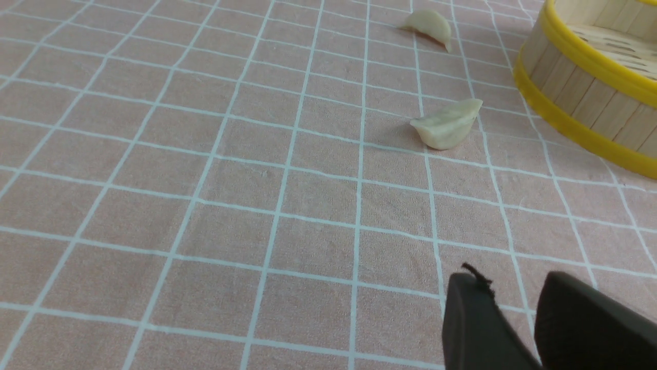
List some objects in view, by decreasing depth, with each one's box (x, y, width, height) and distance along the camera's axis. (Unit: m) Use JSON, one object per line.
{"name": "white garlic clove", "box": [410, 99, 73, 51], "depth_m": 0.358}
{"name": "yellow bamboo basket", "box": [514, 0, 143, 179], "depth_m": 0.350}

